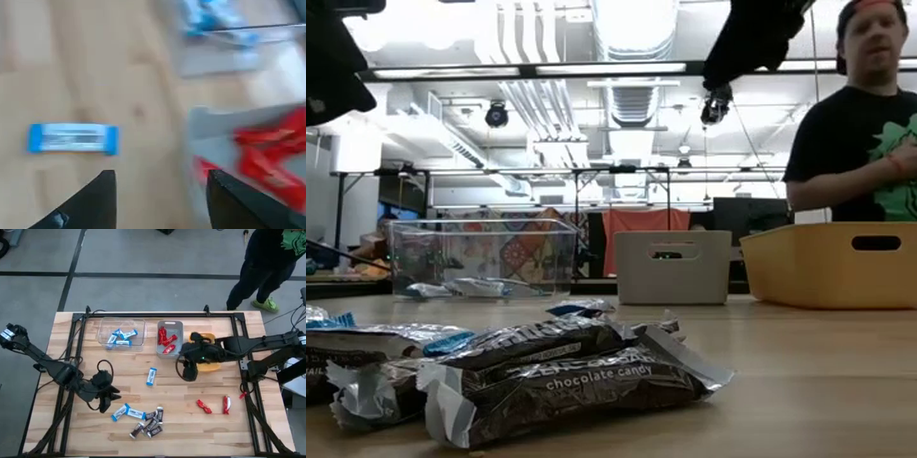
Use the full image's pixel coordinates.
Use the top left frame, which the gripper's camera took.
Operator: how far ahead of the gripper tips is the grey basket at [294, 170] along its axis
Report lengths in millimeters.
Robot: It's 225mm.
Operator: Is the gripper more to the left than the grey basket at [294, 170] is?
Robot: Yes.
